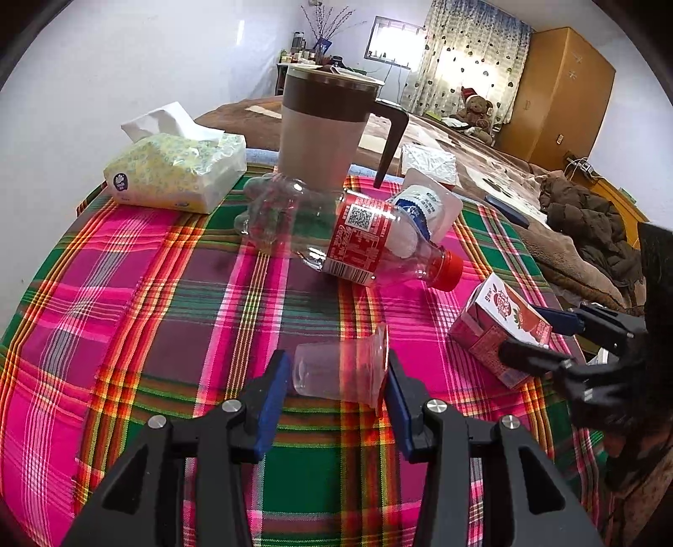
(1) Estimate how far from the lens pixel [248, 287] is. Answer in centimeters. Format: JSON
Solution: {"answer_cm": 16.3}
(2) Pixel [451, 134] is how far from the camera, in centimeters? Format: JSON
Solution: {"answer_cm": 123.3}
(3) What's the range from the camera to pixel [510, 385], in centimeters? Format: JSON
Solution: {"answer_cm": 14.4}
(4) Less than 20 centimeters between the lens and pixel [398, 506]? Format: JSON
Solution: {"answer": true}
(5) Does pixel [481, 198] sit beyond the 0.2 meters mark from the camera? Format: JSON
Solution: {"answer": true}
